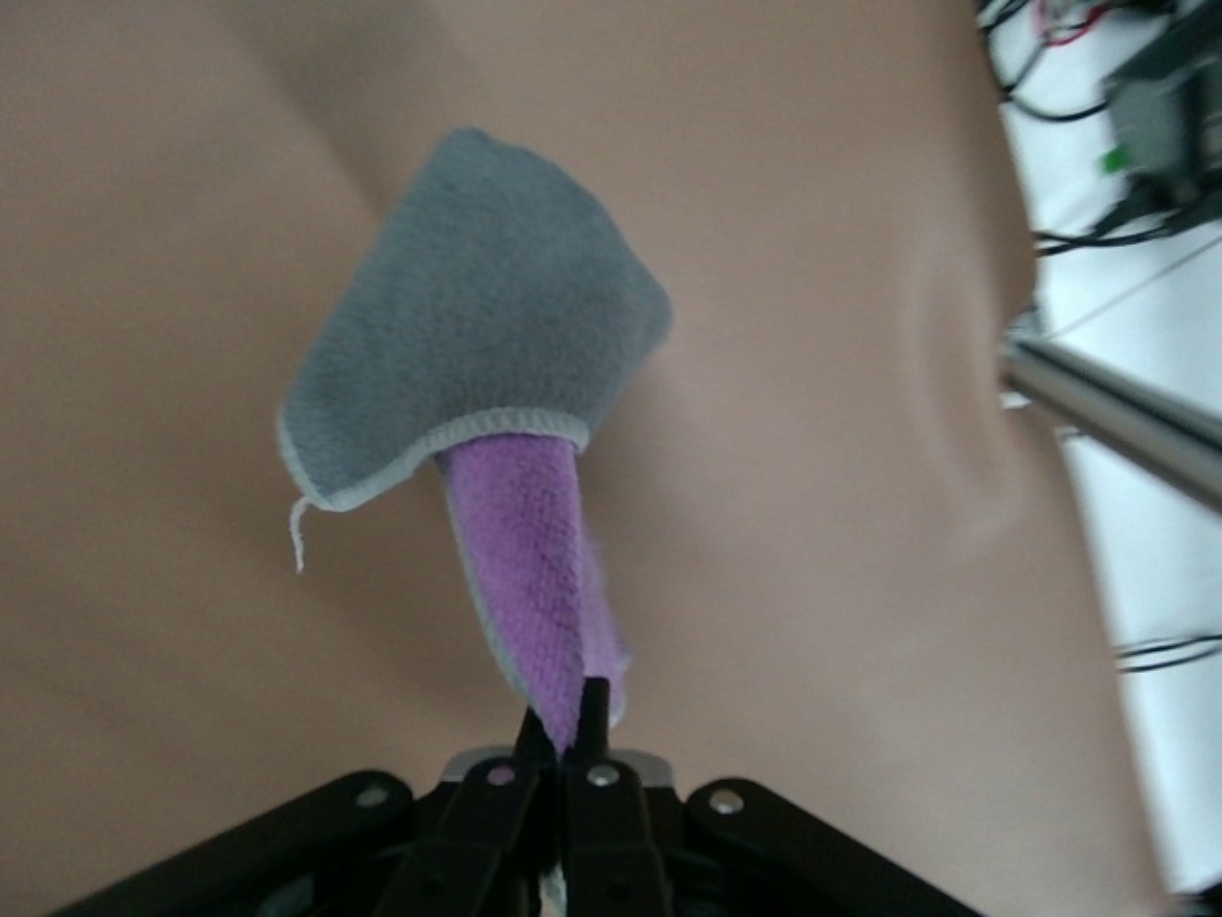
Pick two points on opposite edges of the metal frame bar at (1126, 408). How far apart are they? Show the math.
True size ≈ 4.7 cm
Endpoints: (1104, 446), (1141, 384)
Size in pixels = √((1141 − 1104)² + (446 − 384)²) = 72 px
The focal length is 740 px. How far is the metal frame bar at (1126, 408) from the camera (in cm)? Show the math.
Depth = focal length × true size ÷ size in pixels = 740 × 4.7 ÷ 72 = 48.3 cm
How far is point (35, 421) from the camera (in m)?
0.465
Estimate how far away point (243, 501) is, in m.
0.522
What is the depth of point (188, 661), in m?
0.574
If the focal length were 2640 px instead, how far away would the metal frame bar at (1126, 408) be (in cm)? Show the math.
Depth = focal length × true size ÷ size in pixels = 2640 × 4.7 ÷ 72 = 172.3 cm
